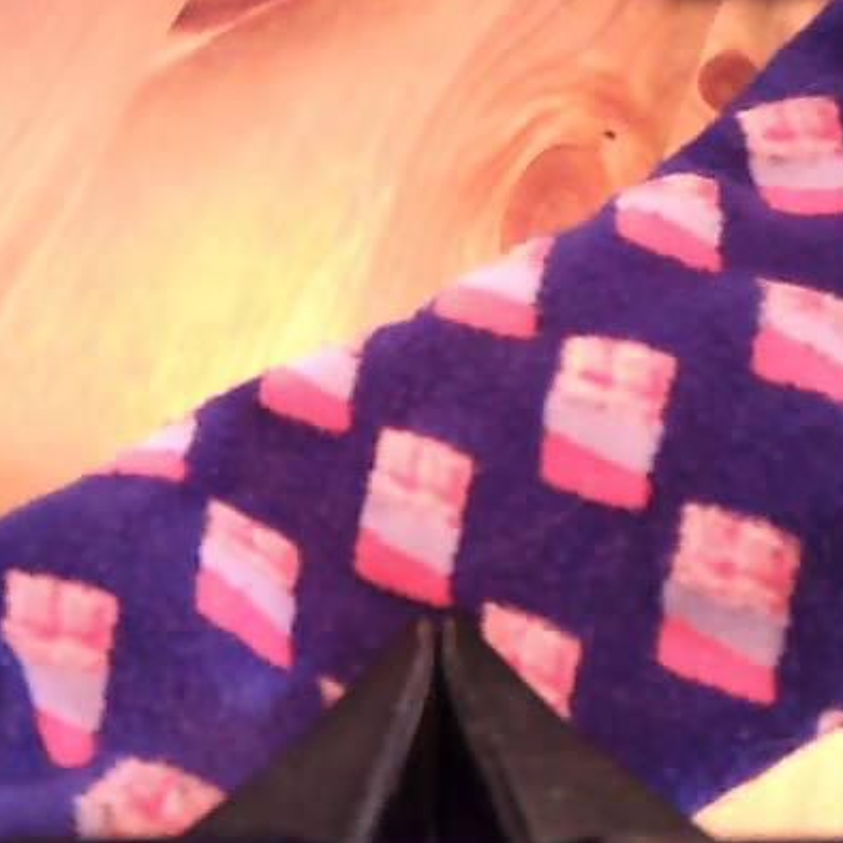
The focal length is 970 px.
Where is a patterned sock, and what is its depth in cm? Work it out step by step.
Pixel: (728, 448)
Edges: (404, 322), (718, 792)
Apparent span = sqrt((718 - 404)^2 + (792 - 322)^2) = 565 px
Actual span: about 7.2 cm
Depth = focal length * actual span / apparent span = 970 * 7.2 / 565 = 12.4 cm
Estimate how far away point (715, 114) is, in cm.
16.6
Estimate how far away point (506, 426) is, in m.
0.129
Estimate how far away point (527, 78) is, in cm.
17.1
